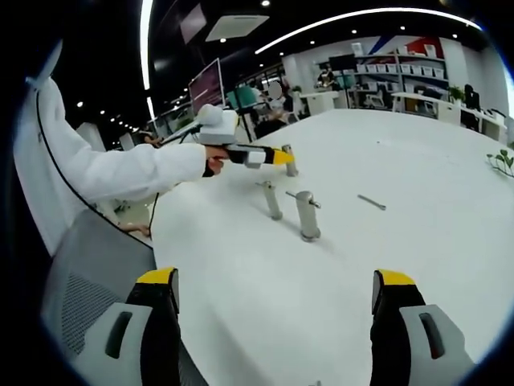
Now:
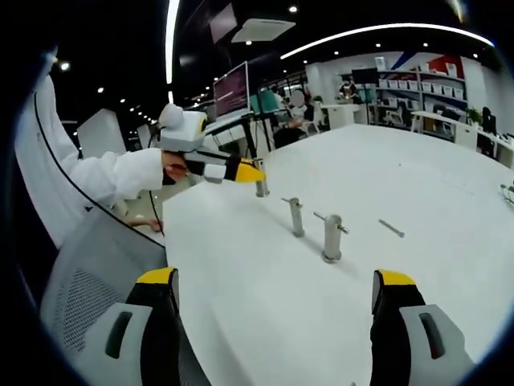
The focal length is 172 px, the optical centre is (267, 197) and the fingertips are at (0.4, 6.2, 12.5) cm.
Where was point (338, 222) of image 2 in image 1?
[309, 197]
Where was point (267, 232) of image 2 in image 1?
[246, 219]
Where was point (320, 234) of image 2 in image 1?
[294, 213]
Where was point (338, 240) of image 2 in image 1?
[314, 217]
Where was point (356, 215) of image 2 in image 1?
[334, 192]
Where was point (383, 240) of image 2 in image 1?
[363, 215]
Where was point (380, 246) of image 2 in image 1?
[360, 221]
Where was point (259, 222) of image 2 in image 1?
[237, 209]
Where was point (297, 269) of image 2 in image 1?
[276, 251]
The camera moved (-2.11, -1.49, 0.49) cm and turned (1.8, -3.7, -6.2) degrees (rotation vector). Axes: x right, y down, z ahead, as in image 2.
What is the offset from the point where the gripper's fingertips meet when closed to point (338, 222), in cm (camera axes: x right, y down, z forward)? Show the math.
Same point in image 1: (309, 197)
Lens distortion: too large to triangulate
Estimated depth ≈ 17.1 cm
Right of the camera ≈ 7.6 cm
Down from the camera ≈ 2.6 cm
Offset = (right, down, depth) − fingertips = (7.6, 2.6, 17.1) − (0.4, 6.2, 12.5) = (7.2, -3.6, 4.6) cm
Between the fingers? no
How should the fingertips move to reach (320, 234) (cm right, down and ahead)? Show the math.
Same point in image 1: (294, 213)
Lens distortion: too large to triangulate
Estimated depth ≈ 24.8 cm
Right of the camera ≈ 8.2 cm
Down from the camera ≈ 5.6 cm
Offset = (right, down, depth) − fingertips = (8.2, 5.6, 24.8) − (0.4, 6.2, 12.5) = (7.8, -0.6, 12.3) cm
Between the fingers? no
